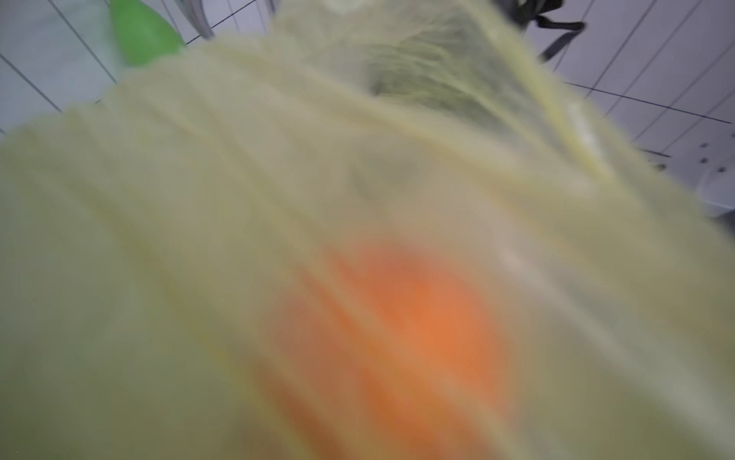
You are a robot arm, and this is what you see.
Of the point at (305, 403) and the point at (642, 121), the shallower in depth is the point at (305, 403).
Of the point at (445, 440) and the point at (601, 62), the one sitting further away is the point at (601, 62).
The point at (597, 27) has a depth from the camera of 427mm.
Taking depth into account, the point at (597, 27) and the point at (583, 74) are 71mm apart.
The 3D distance between the point at (642, 121) and the point at (670, 93) comes to 56mm.
Relative to the camera, the point at (583, 74) sits at a depth of 480mm.
The distance of the point at (601, 62) from the point at (305, 403) is about 655mm.
